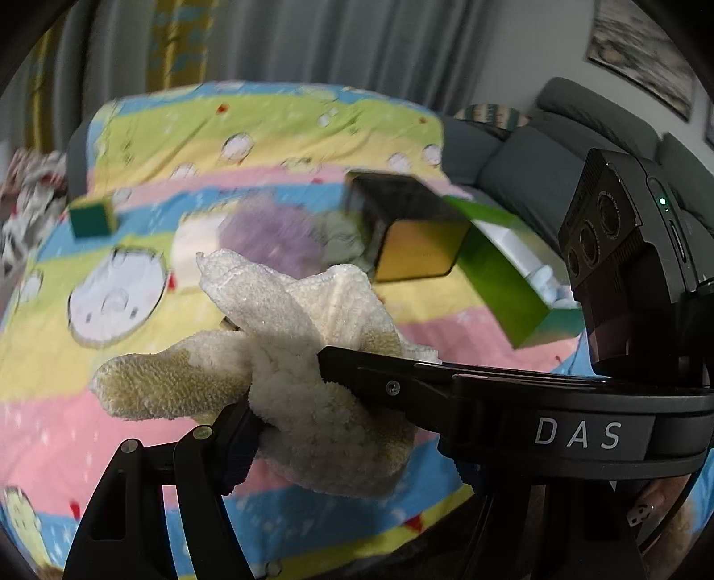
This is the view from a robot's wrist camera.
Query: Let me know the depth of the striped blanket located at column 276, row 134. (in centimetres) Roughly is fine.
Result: Around 54 centimetres.
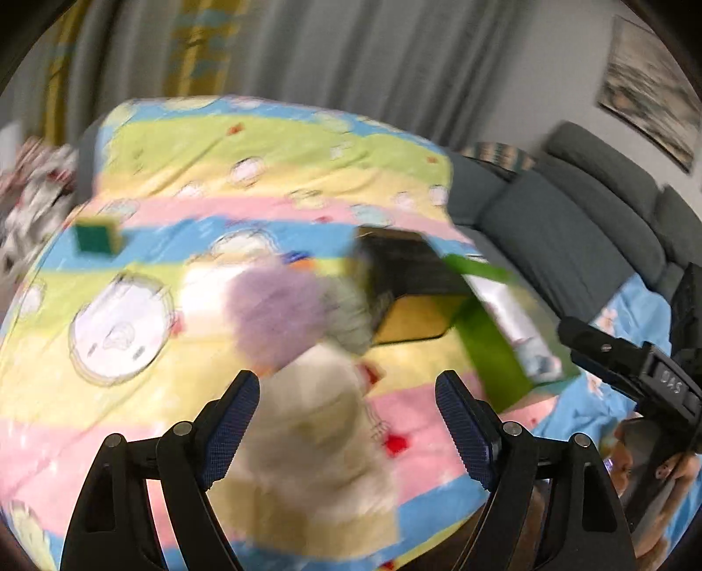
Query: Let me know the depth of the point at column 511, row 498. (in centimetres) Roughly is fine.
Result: Around 4 centimetres.
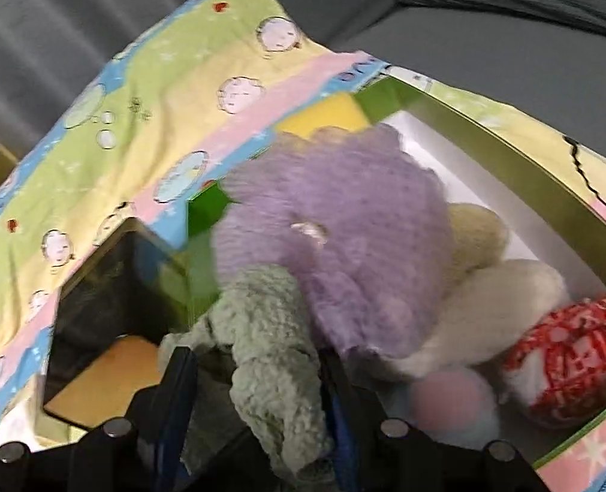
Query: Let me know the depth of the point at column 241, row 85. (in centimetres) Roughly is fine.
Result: Around 57 centimetres.
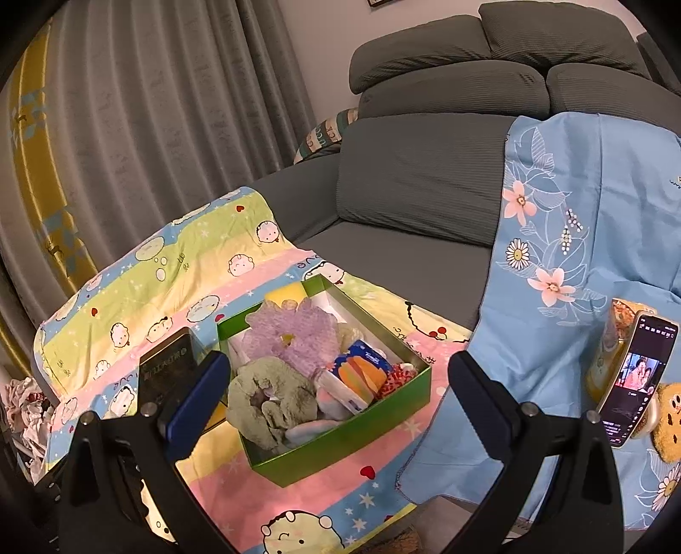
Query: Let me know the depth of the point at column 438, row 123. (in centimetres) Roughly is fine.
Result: Around 59 centimetres.
